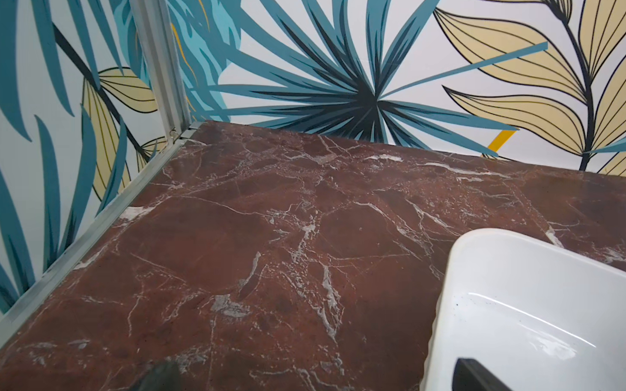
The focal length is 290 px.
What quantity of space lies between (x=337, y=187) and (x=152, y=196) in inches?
8.34

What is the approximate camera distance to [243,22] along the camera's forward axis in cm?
40.6

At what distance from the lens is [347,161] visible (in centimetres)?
40.3

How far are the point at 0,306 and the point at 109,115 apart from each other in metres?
0.217

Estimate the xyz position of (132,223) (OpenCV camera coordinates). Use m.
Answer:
(-0.181, 0.026, 0.289)

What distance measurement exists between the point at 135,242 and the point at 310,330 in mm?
183

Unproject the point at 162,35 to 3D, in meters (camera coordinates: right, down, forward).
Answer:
(-0.208, -0.208, 0.411)

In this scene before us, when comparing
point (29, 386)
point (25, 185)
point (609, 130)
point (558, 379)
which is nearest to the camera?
point (29, 386)

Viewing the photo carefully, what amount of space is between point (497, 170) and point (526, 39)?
16.1 centimetres

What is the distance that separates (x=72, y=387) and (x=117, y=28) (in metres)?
0.371

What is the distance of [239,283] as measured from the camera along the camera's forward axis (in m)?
0.247

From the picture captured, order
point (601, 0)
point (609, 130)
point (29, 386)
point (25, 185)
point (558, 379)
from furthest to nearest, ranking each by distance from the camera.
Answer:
point (609, 130) > point (601, 0) > point (25, 185) > point (558, 379) > point (29, 386)

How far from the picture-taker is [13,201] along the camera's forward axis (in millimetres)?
262

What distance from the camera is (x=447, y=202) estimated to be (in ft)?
1.151

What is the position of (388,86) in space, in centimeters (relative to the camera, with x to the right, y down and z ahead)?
(11.1, -15.0, 43.1)

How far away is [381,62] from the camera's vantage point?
41.5 centimetres

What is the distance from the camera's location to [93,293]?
9.07 inches

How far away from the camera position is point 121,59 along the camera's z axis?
37.7 cm

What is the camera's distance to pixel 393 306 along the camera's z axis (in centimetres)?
23.9

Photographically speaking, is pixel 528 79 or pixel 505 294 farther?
pixel 528 79

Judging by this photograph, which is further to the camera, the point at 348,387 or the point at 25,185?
the point at 25,185

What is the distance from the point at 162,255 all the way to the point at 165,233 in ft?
0.083
